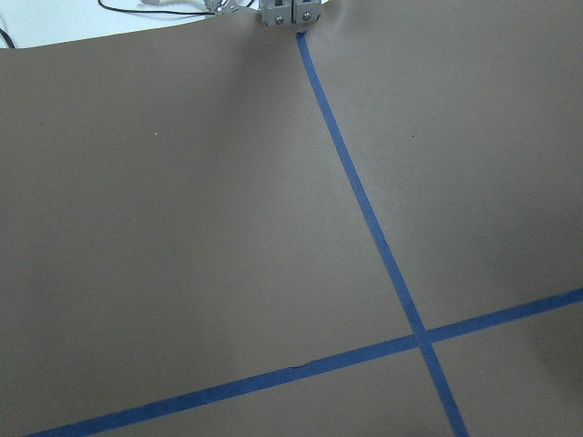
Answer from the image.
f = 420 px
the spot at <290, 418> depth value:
287 millimetres.
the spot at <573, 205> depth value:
364 millimetres.
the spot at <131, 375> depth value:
300 millimetres.
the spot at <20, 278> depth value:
334 millimetres.
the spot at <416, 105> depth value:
416 millimetres.
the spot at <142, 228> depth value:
354 millimetres.
